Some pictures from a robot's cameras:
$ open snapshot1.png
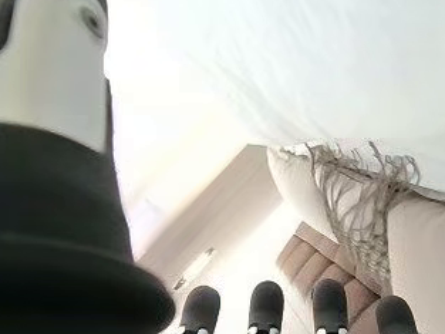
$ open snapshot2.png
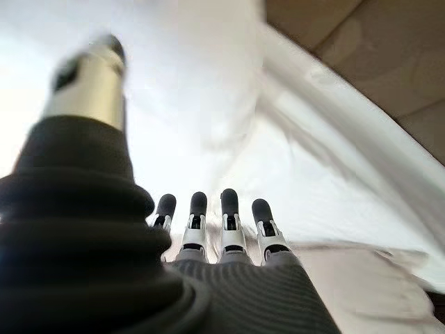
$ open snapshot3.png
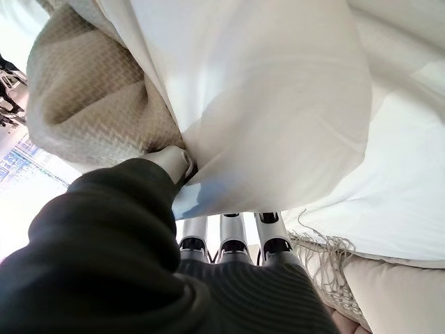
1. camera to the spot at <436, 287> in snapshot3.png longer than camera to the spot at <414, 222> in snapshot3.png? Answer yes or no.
Yes
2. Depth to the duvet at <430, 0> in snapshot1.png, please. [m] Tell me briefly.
Roughly 0.45 meters.
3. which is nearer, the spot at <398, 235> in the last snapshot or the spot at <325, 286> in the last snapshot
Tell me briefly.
Closer: the spot at <398, 235> in the last snapshot
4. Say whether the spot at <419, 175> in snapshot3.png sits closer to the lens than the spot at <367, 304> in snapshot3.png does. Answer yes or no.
Yes
